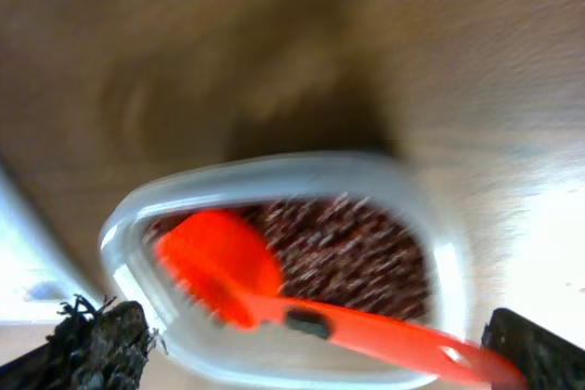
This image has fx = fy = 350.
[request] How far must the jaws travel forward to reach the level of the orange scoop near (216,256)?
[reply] 5.5 cm.
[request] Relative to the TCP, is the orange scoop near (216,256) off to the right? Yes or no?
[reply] No.
